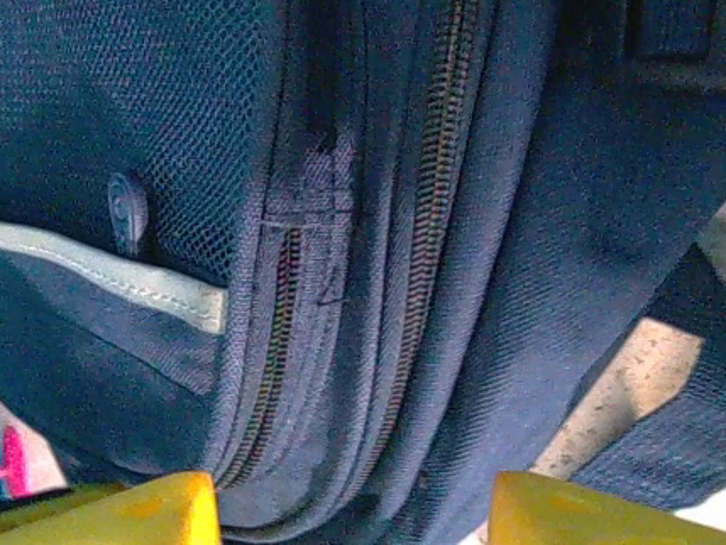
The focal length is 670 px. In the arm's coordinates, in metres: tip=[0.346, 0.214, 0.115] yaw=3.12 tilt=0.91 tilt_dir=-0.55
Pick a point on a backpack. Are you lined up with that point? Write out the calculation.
Backpack: pixel (337, 305)
Where the gripper would land, going straight down: (662, 384)
Offset right in the image ≈ -0.028 m
Offset up in the image ≈ 0.024 m
Image right, in the arm's axes = (cos(yaw), sin(yaw)) = (cos(3.12), sin(3.12)) = (-1.000, 0.022)
Image up, in the arm's axes = (-sin(yaw), cos(yaw)) = (-0.022, -1.000)
Move = offset right * image right + offset up * image up = -0.028 * (-1.000, 0.022) + 0.024 * (-0.022, -1.000) = (0.027, -0.025) m
New position = tip + move = (0.346, 0.214) + (0.027, -0.025) = (0.373, 0.189) m
Distance to move = sqrt(0.027^2 + (-0.025)^2) = 0.037 m
Lined up (within 0.02 m)? 0.037 >= 0.02, so no
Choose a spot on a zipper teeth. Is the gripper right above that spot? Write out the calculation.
Zipper teeth: pixel (251, 447)
Where the gripper would land, going straight down: (662, 384)
Offset right in the image ≈ -0.048 m
Offset up in the image ≈ -0.007 m
Image right, in the arm's axes = (cos(yaw), sin(yaw)) = (cos(3.12), sin(3.12)) = (-1.000, 0.022)
Image up, in the arm's axes = (-sin(yaw), cos(yaw)) = (-0.022, -1.000)
Move = offset right * image right + offset up * image up = -0.048 * (-1.000, 0.022) + (-0.007) * (-0.022, -1.000) = (0.048, 0.006) m
New position = tip + move = (0.346, 0.214) + (0.048, 0.006) = (0.394, 0.220) m
Distance to move = sqrt(0.048^2 + 0.006^2) = 0.048 m
Lined up (within 0.02 m)? 0.048 >= 0.02, so no
